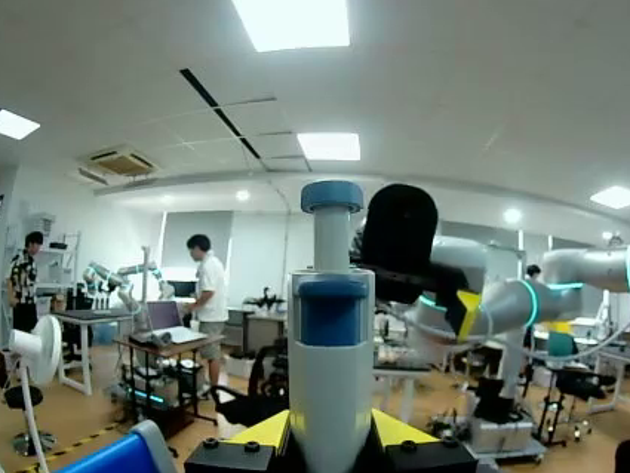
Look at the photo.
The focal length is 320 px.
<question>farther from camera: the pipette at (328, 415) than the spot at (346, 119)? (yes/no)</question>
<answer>no</answer>
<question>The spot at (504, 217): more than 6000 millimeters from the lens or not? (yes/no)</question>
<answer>no</answer>
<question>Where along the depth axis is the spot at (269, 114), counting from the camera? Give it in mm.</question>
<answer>2655 millimeters</answer>
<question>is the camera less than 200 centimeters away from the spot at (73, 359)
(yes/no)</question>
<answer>no</answer>
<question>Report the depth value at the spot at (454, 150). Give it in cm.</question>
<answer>292.8 centimeters</answer>
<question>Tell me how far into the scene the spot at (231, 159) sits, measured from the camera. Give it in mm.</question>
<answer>3684 millimeters</answer>
